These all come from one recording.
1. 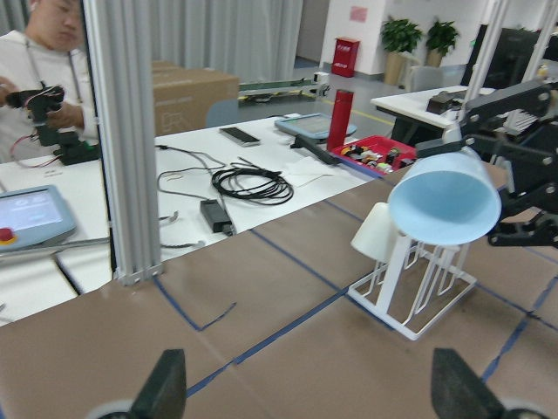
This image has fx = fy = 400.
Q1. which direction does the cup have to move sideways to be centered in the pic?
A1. left

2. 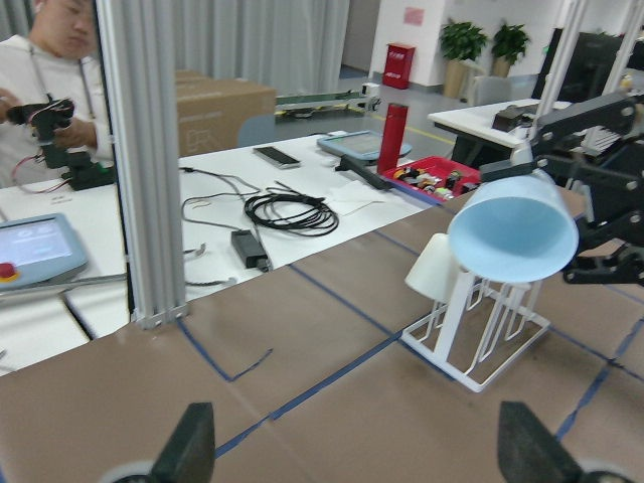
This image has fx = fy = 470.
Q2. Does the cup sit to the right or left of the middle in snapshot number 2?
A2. right

